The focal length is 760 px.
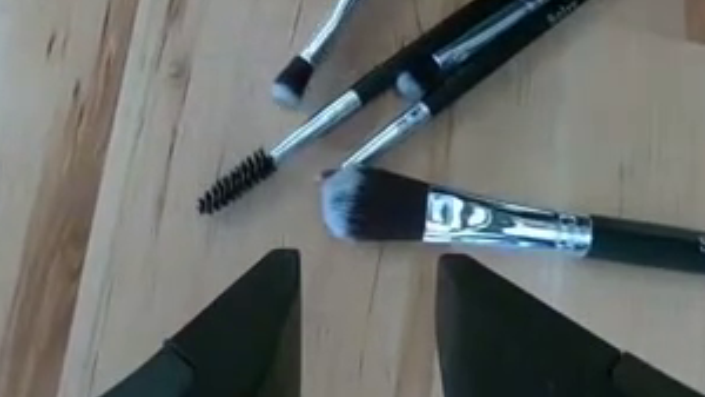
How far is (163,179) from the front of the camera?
0.21 metres

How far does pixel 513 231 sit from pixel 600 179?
0.04 m

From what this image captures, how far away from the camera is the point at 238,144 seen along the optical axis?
21.2 centimetres

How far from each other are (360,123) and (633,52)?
87 millimetres

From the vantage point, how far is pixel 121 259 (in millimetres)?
203

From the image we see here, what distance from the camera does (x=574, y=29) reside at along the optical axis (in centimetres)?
23.1

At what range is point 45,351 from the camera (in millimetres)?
197

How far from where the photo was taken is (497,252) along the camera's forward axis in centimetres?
21.8

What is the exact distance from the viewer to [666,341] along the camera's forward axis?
0.725ft

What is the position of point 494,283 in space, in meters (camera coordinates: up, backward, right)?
(-0.010, -0.095, 0.017)

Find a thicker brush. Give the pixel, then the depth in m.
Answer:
[591, 229], 0.213 m

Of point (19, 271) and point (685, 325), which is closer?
point (19, 271)

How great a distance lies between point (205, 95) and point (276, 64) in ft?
0.07

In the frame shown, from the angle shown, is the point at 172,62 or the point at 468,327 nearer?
the point at 468,327

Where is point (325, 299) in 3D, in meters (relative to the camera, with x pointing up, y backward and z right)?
(-0.027, -0.209, -0.008)

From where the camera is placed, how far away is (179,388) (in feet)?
0.21

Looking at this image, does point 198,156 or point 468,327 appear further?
point 198,156

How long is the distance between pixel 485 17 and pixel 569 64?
3.0 cm
